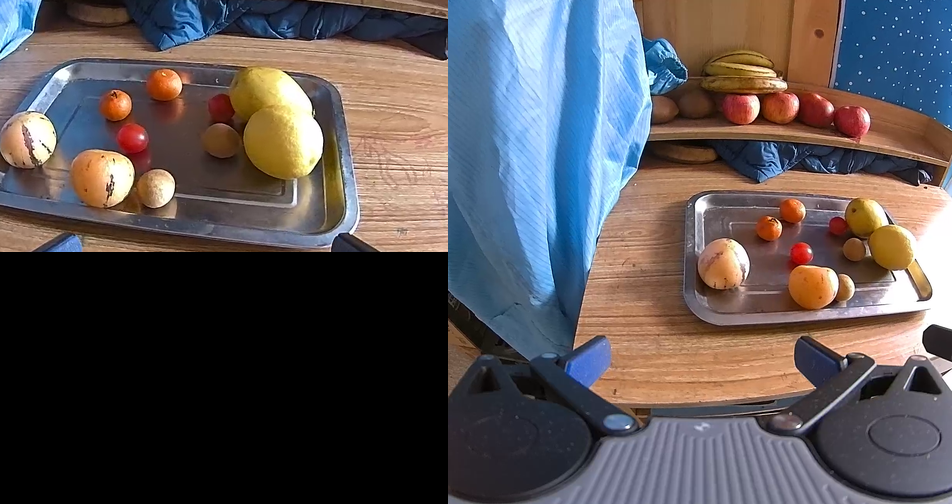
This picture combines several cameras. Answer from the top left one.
Euclidean the orange fruit at pixel (x=101, y=177)–the dark blue cloth at pixel (x=279, y=22) ... 311 mm
distance camera to the orange fruit at pixel (x=101, y=177) ... 246 mm
the orange fruit at pixel (x=101, y=177)_width ... 45 mm
the dark blue cloth at pixel (x=279, y=22) vs the pale striped melon at pixel (x=27, y=139) closest ... the pale striped melon
the steel tray at pixel (x=331, y=221) distance from viewpoint ... 258 mm
